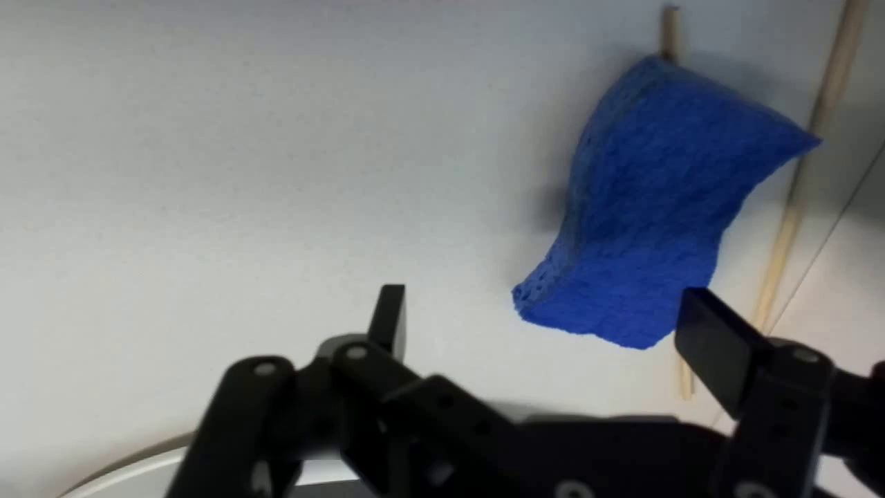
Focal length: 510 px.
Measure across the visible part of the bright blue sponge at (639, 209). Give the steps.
Real size ~ 11.0 cm
Edges: (549, 326), (732, 92)
Size in the image = sqrt((732 - 549)**2 + (326 - 92)**2) = 297 px
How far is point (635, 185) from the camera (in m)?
0.178
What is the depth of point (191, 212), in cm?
18.7
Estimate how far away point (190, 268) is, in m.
0.201
